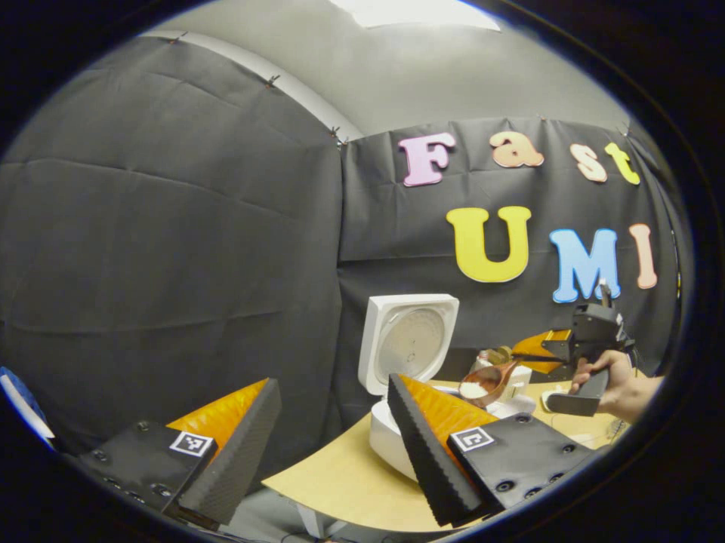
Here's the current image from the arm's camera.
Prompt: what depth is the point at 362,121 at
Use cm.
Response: 266.8 centimeters

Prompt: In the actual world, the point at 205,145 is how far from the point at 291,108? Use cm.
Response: 65.0 centimeters

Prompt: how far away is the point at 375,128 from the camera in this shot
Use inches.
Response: 109.3 inches

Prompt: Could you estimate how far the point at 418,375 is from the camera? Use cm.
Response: 58.2 centimeters

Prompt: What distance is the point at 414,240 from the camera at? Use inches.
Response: 41.0 inches

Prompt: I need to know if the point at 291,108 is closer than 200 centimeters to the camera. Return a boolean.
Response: true

